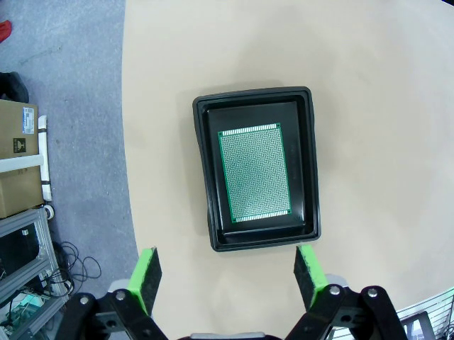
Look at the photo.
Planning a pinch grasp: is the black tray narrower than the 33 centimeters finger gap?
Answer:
yes
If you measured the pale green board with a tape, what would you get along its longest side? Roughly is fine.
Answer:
12 centimeters
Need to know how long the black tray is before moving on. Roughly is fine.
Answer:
19 centimeters
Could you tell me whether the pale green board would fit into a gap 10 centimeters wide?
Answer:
yes
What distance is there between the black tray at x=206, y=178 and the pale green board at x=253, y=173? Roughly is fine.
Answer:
6 centimeters
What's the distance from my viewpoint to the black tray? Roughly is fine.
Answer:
29 centimeters
